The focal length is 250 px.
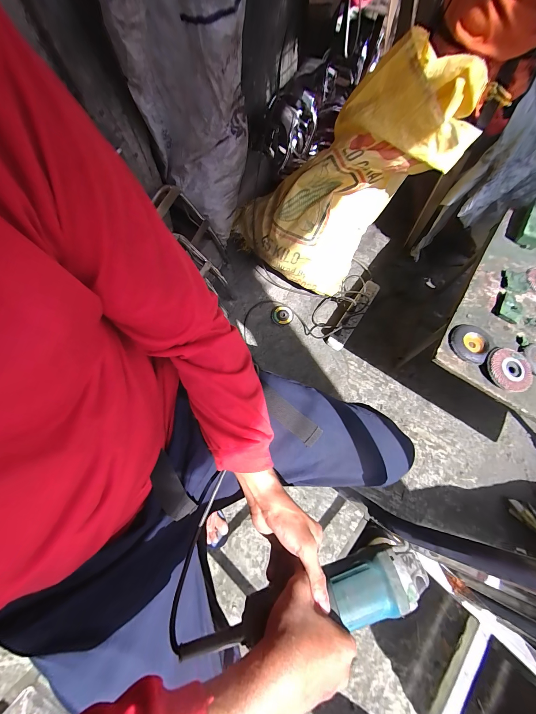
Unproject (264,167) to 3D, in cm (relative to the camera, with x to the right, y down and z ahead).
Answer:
(-1.9, -93.7, 125.9)

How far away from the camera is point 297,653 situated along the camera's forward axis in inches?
8.81

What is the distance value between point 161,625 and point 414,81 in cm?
110.7

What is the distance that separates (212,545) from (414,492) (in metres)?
0.662

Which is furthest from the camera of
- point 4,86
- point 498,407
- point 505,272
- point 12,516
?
point 498,407

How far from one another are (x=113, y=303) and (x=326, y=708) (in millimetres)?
1121

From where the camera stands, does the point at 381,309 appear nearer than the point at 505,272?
No

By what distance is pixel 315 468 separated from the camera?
0.373m

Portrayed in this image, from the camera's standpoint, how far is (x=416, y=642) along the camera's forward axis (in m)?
0.715

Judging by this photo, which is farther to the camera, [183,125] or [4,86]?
[183,125]

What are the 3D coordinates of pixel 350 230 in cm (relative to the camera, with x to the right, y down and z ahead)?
(29.8, -46.2, 92.4)

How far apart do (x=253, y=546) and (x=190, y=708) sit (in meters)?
0.663

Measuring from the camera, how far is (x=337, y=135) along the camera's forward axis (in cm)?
77.4

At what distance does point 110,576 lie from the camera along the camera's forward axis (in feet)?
1.017

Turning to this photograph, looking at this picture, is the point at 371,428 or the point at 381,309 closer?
the point at 371,428

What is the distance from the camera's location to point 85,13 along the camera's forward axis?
1.405ft

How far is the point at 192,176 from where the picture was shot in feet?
2.693

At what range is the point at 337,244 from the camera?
95.2cm

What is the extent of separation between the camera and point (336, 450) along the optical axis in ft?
1.208

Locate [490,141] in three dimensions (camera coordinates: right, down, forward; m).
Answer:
(0.666, -0.645, 0.762)

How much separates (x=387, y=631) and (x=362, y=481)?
2.371 feet

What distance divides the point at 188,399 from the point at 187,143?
805 millimetres

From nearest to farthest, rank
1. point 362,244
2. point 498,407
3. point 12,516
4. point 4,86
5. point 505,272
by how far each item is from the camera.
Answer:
point 4,86 → point 12,516 → point 505,272 → point 498,407 → point 362,244
